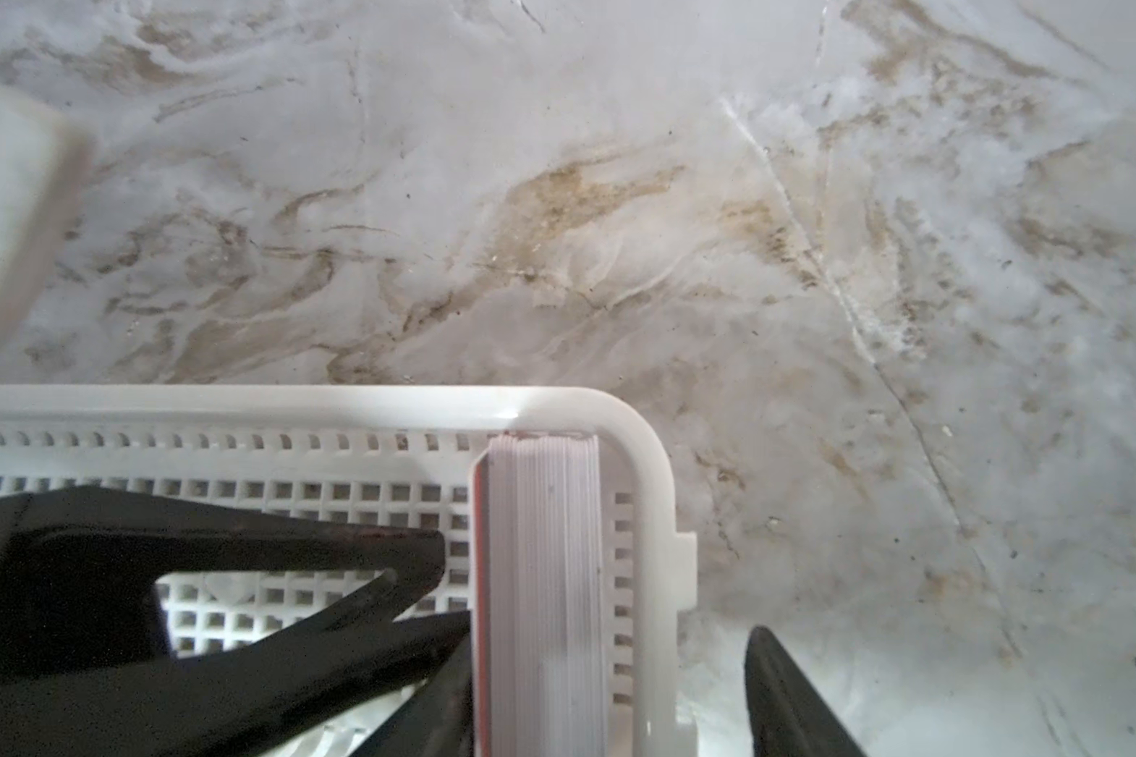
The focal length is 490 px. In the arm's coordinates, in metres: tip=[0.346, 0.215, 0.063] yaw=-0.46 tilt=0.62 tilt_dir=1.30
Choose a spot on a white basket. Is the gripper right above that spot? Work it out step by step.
White basket: pixel (334, 454)
Where the gripper would land: (614, 658)
Error right in the picture: about -0.092 m
Error up in the picture: about 0.038 m
Picture right, in the arm's axes = (cos(yaw), sin(yaw)) = (cos(-0.46), sin(-0.46)) = (0.896, -0.444)
Picture up, in the arm's axes = (-sin(yaw), cos(yaw)) = (0.444, 0.896)
Move = error right * picture right + error up * picture up = -0.092 * (0.896, -0.444) + 0.038 * (0.444, 0.896) = (-0.066, 0.075) m
Target = tip + move = (0.346, 0.215) + (-0.066, 0.075) = (0.280, 0.290) m
Length of the move = sqrt((-0.066)^2 + 0.075^2) = 0.100 m
Lined up (within 0.02 m)? 0.100 >= 0.02, so no
